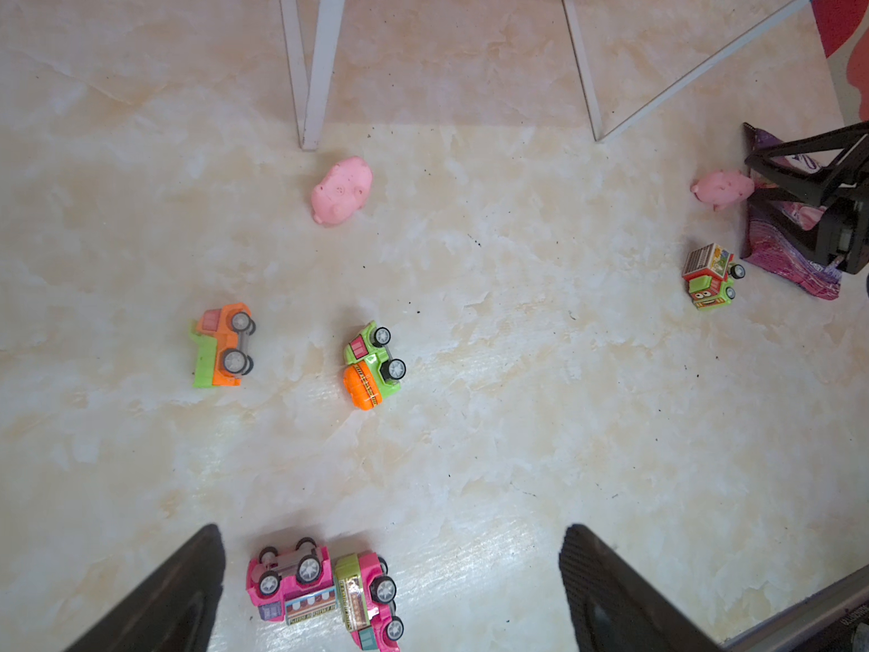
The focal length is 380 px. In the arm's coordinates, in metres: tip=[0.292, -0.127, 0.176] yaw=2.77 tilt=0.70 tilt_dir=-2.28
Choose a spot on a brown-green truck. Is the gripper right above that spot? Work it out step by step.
Brown-green truck: at (711, 275)
Where the gripper would land: (325, 456)
Offset right in the image: about 0.353 m
Offset up in the image: about 0.142 m
Image right, in the arm's axes = (cos(yaw), sin(yaw)) = (cos(2.77), sin(2.77)) = (-0.932, 0.363)
Image up, in the arm's axes = (-sin(yaw), cos(yaw)) = (-0.363, -0.932)
Move = offset right * image right + offset up * image up = 0.353 * (-0.932, 0.363) + 0.142 * (-0.363, -0.932) = (-0.381, -0.004) m
New position = tip + move = (0.292, -0.127) + (-0.381, -0.004) = (-0.089, -0.131) m
Length of the move = sqrt((-0.381)^2 + (-0.004)^2) = 0.381 m
Lined up (within 0.02 m)? 0.381 >= 0.02, so no
